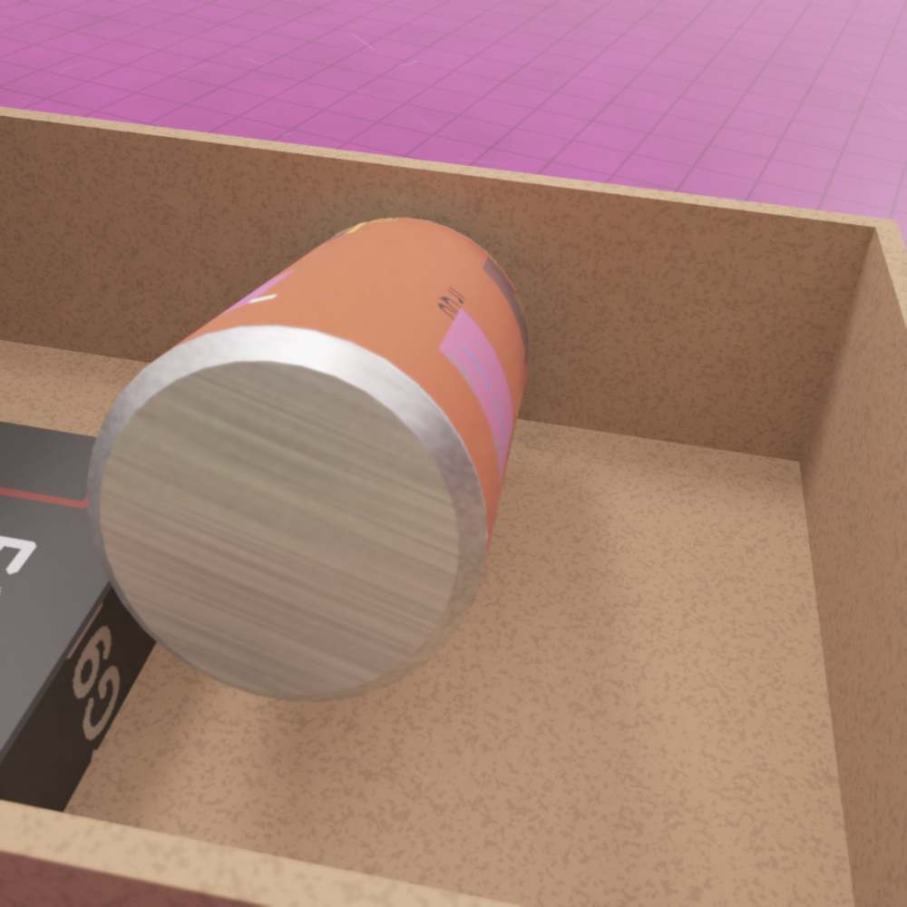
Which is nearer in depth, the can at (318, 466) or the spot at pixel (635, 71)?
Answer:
The can at (318, 466).
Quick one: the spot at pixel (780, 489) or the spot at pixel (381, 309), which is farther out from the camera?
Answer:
The spot at pixel (780, 489).
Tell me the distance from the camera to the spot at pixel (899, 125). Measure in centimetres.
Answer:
52.9 cm.
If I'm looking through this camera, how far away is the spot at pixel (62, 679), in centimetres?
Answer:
18.9 cm.
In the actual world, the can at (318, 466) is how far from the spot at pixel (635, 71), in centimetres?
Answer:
47.6 cm.
